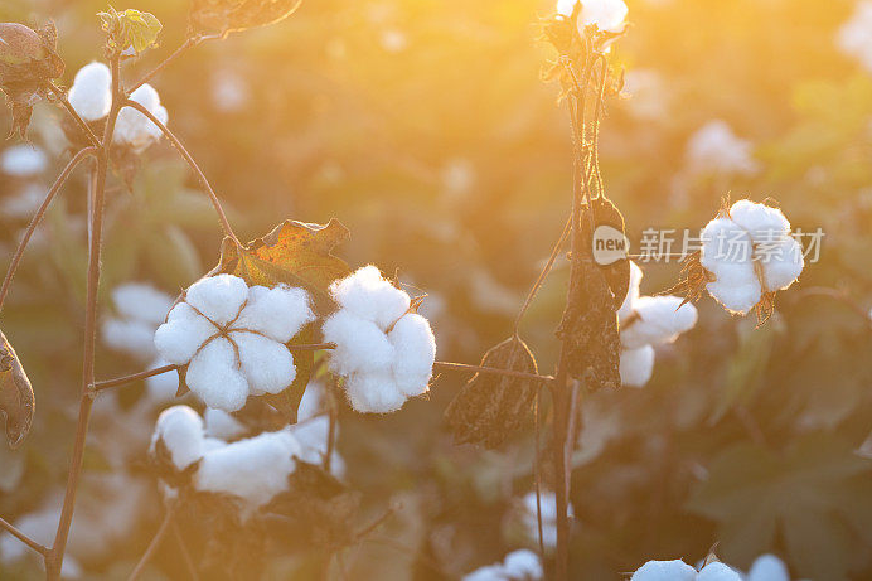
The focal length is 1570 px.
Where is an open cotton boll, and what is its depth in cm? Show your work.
Pixel: (250, 468)
Opposite edges: (193, 484), (300, 451)
Size in the image = √((300 - 193)² + (484 - 451)²) = 112 px
Real size ≈ 5.7 cm
Depth = focal length × real size / size in the image = 1570 × 5.7 / 112 = 79.9 cm
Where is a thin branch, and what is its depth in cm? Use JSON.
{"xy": [33, 227], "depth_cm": 65.0}
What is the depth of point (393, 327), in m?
0.67
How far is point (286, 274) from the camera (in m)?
0.67
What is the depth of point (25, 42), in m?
0.63
